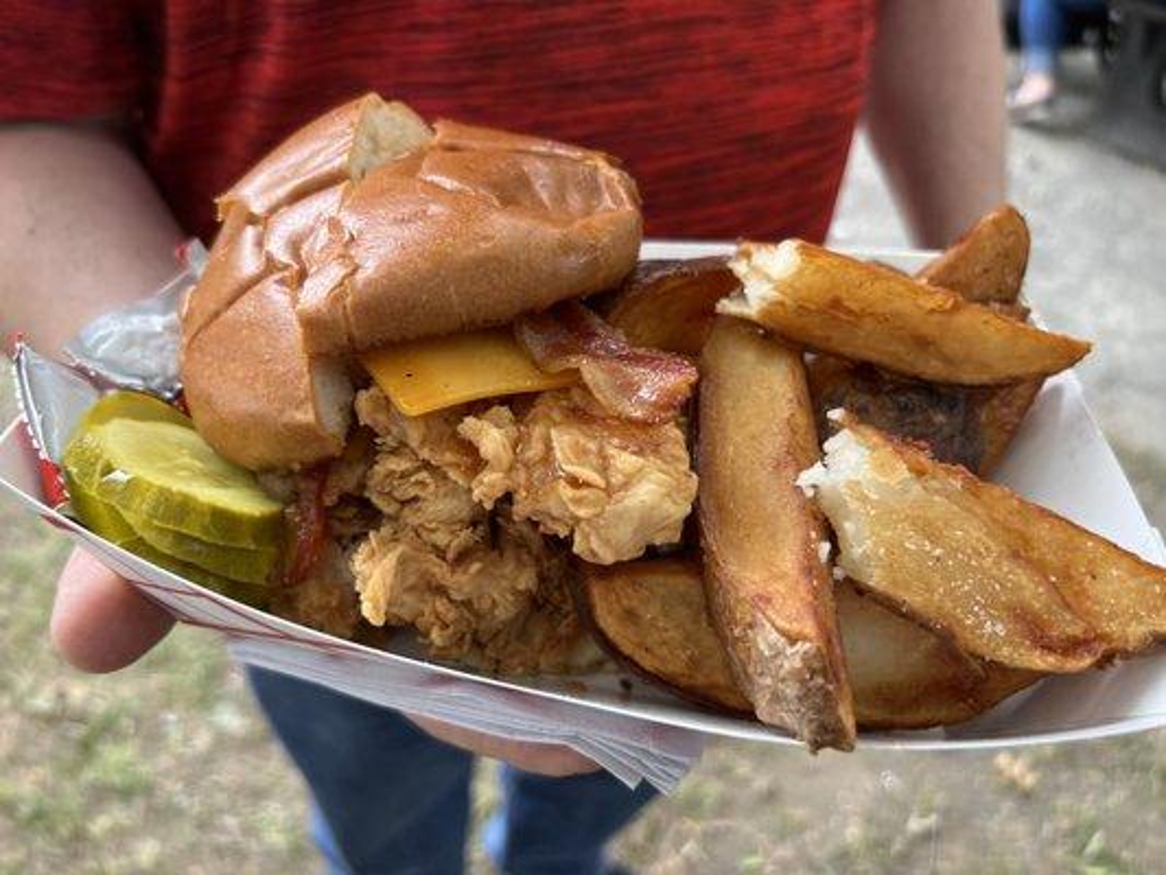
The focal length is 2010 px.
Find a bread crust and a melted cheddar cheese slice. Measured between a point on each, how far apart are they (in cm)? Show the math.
Bread crust: at (383, 261), depth: about 41.6 cm
Melted cheddar cheese slice: at (458, 370), depth: about 42.7 cm
Gap in the image plane: about 2.7 cm
Depth gap = 42.7 - 41.6 = 1.1 cm
Straight-line distance = sqrt(gap in the image plane^2 + depth gap^2) = sqrt(2.7^2 + 1.1^2) = 2.9 cm
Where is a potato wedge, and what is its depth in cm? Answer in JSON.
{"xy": [869, 637], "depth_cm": 43.3}
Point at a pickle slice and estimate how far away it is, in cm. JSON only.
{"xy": [173, 482], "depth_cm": 43.2}
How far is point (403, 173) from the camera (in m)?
0.44
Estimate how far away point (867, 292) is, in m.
0.44
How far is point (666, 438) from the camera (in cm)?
42.2
